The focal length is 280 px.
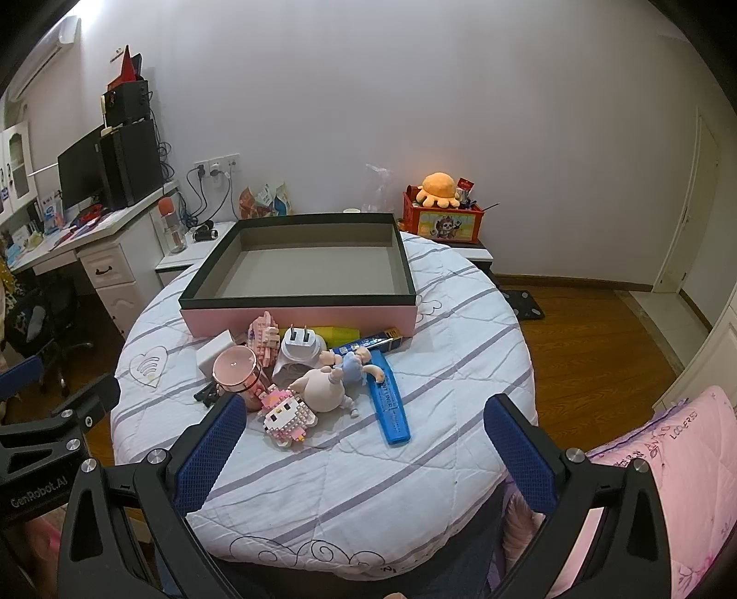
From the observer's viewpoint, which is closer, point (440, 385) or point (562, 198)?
point (440, 385)

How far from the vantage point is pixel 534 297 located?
156.1 centimetres

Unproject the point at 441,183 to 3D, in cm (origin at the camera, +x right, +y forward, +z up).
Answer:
(32.4, 106.4, 55.2)

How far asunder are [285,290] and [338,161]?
1.00 m

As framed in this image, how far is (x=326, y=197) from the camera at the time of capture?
4.127 ft

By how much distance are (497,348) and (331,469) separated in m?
0.23

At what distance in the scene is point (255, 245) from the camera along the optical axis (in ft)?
1.61

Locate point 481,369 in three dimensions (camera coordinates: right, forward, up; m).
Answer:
(0.129, 0.289, -0.058)

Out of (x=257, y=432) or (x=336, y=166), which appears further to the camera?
(x=336, y=166)

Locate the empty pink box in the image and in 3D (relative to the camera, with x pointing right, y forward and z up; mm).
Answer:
(300, 317), at (-70, 308, -2)

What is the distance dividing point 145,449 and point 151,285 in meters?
1.09

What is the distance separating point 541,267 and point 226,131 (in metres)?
1.94

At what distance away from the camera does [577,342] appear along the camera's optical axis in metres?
1.27

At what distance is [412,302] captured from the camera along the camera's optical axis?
0.985ft

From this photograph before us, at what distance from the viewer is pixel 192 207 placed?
120.3cm

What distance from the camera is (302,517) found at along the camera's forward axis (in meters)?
0.18

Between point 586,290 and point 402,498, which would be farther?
point 586,290

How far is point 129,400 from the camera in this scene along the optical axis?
0.793 ft
